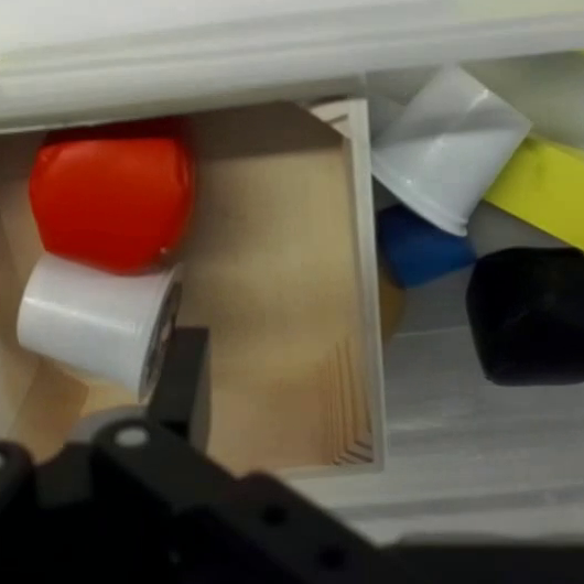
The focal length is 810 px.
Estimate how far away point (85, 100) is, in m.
0.207
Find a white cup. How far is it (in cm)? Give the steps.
Pixel: (444, 148)
Endpoints: (406, 204), (489, 90)
Apparent span = sqrt((489 - 406)^2 + (204 - 90)^2) = 141 px
Real span ≈ 4.5 cm
Depth = focal length * real span / apparent span = 810 * 4.5 / 141 = 25.9 cm
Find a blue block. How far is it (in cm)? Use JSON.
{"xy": [424, 252], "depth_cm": 31.6}
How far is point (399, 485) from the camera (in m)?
0.412
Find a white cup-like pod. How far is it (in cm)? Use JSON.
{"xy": [96, 315], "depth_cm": 26.1}
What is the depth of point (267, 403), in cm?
30.6
